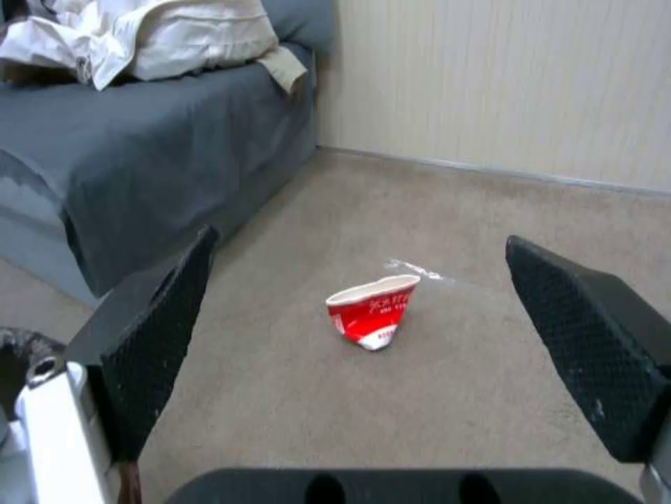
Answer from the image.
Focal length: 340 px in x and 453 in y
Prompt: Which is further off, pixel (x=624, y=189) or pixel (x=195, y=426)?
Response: Pixel (x=624, y=189) is more distant.

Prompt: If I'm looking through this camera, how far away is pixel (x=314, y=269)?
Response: About 766 millimeters.

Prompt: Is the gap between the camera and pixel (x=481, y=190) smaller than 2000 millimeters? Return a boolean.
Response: true

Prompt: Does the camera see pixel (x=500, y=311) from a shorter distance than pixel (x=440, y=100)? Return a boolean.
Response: true

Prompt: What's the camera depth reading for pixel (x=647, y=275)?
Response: 677 millimeters, roughly.

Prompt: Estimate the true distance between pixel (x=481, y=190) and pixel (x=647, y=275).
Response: I get 395 millimeters.

